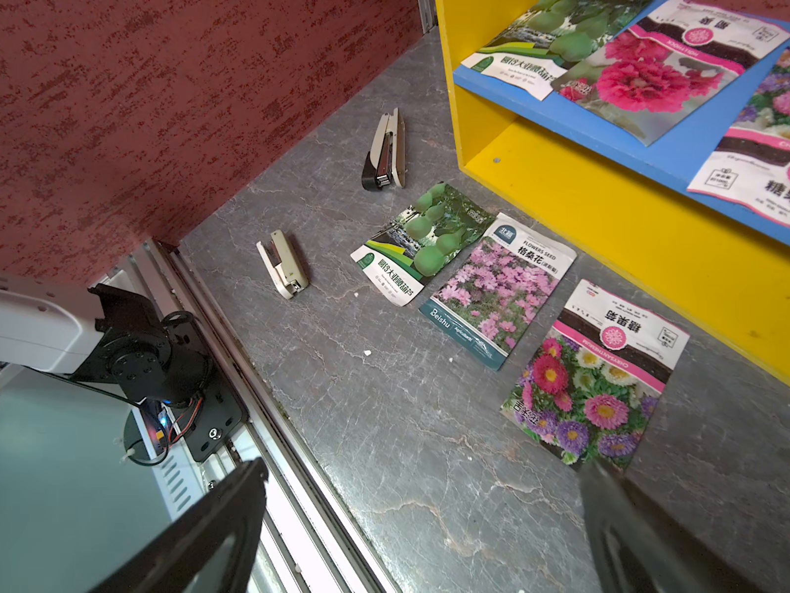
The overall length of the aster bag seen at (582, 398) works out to 6.6 in.
